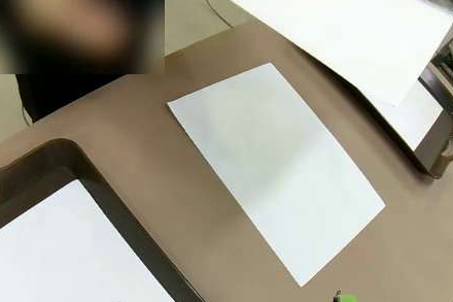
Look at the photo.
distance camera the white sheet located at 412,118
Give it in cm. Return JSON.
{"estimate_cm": 63.5}
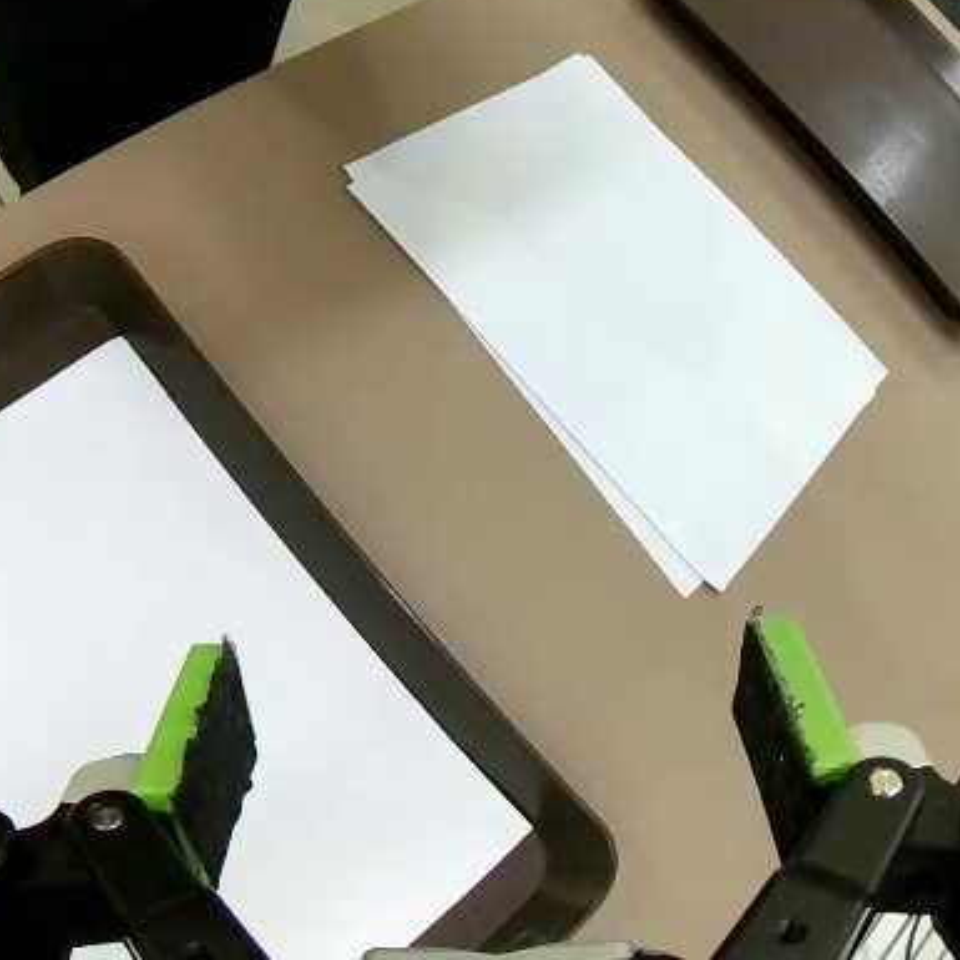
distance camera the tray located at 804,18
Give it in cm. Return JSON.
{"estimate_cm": 67.6}
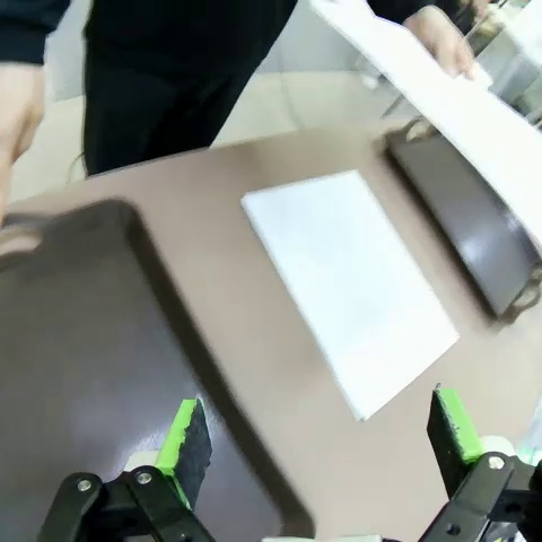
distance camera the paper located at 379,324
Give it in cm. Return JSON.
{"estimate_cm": 50.6}
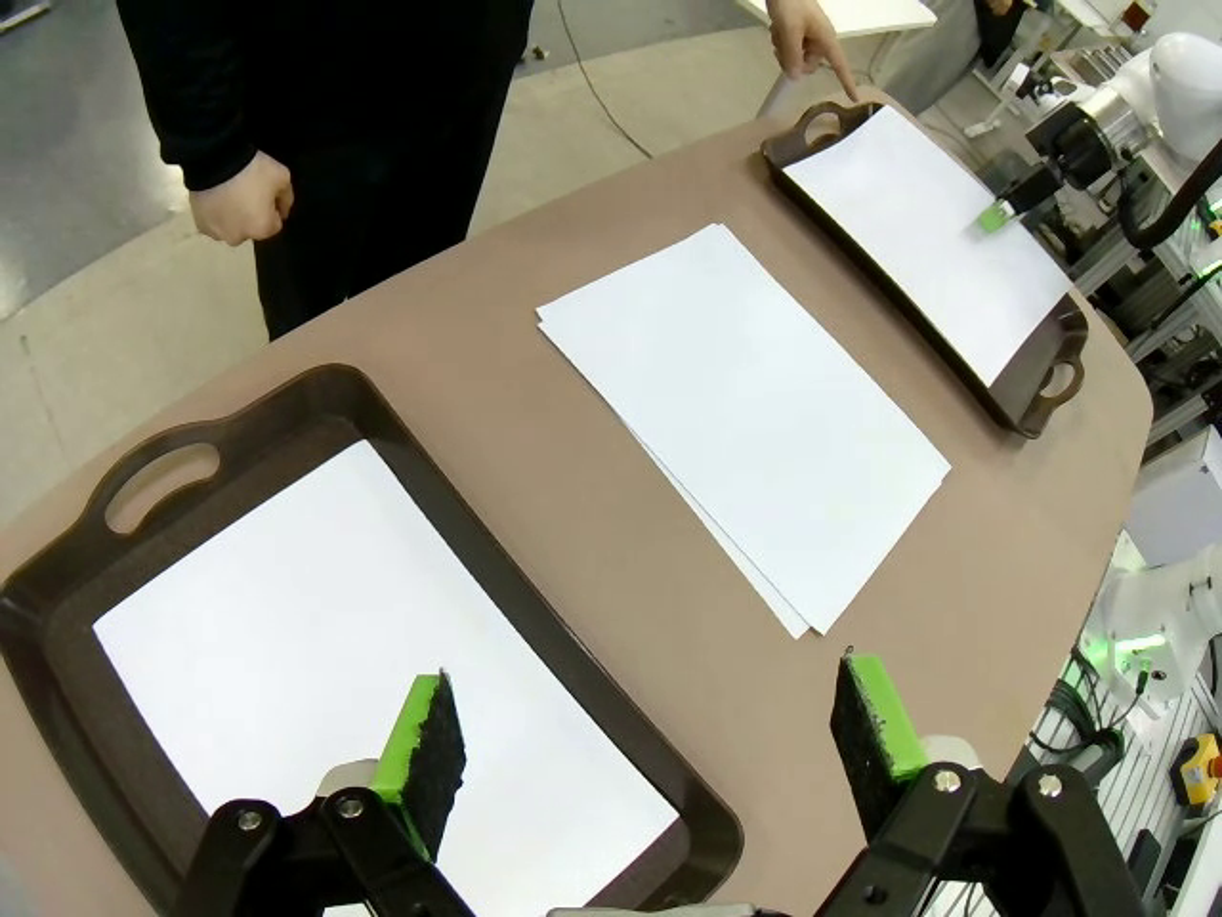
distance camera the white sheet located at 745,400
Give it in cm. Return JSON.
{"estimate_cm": 51.0}
